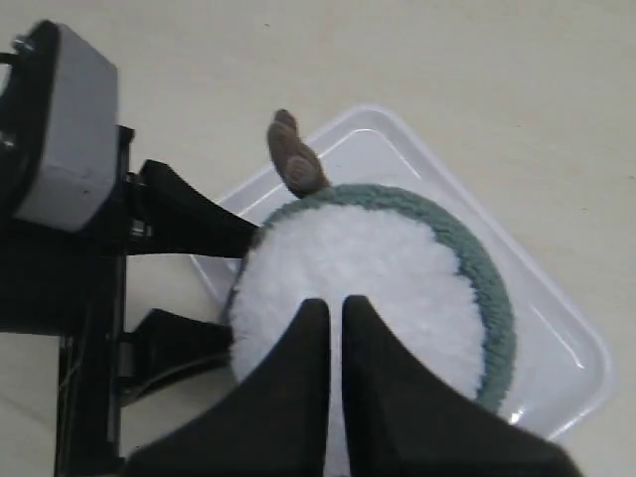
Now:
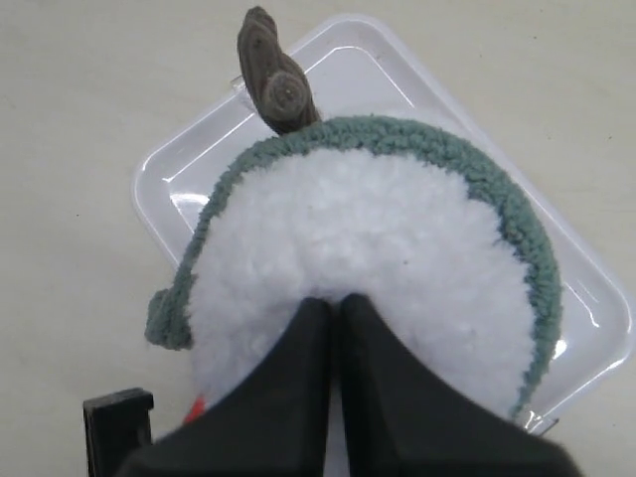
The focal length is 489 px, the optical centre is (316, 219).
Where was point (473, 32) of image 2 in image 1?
[468, 120]
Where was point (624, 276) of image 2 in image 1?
[601, 324]
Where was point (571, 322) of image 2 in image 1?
[559, 362]
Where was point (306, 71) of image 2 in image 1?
[327, 150]
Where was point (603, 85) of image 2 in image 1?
[577, 165]
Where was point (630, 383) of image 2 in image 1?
[611, 417]
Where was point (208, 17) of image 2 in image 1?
[251, 104]
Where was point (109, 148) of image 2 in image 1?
hidden
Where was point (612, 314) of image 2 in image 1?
[592, 356]
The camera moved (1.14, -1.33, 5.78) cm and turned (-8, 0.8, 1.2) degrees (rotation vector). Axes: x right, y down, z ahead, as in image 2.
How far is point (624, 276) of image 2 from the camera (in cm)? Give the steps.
Match in image 1: (601, 324)
Lens distortion: small
With the camera's turn undone = (601, 324) rotated by (8, -0.8, -1.2) degrees = (588, 248)
Parallax in x = 588 - 624 = -36 px
Pixels from centre = 588 - 316 = 272 px
Depth = (focal length · move right - pixels from centre · move ahead) / parallax = (489 · 1.14 - 272 · 5.78) / (-36) = (557.46 - 1572.16) / (-36) = -1014.7 / (-36) = 28.2 cm
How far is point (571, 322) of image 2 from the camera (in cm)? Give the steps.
Match in image 1: (559, 362)
Lens distortion: small
With the camera's turn undone = (559, 362) rotated by (8, -0.8, -1.2) degrees = (546, 285)
Parallax in y = 285 - 322 = -37 px
Pixels from centre = 285 - 219 = 66 px
Depth = (focal length · move down - pixels from centre · move ahead) / parallax = (489 · (-1.33) - 66 · 5.78) / (-37) = (-650.37 - 381.48) / (-37) = -1031.85 / (-37) = 27.9 cm
